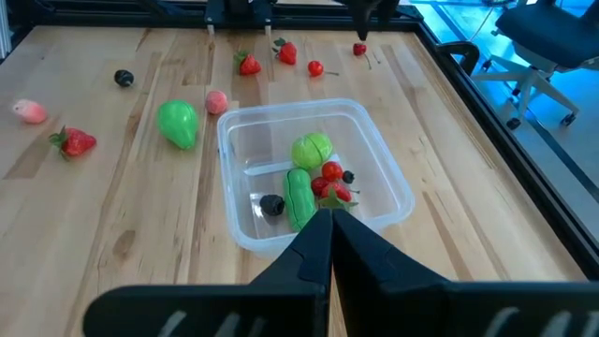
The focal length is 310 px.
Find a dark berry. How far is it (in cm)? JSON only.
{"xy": [271, 201], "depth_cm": 32.5}
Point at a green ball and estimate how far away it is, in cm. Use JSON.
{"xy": [313, 146], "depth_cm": 35.8}
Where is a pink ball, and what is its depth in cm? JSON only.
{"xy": [28, 109], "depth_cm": 37.5}
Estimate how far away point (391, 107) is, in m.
0.477
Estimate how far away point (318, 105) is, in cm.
37.0
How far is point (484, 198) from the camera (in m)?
0.381
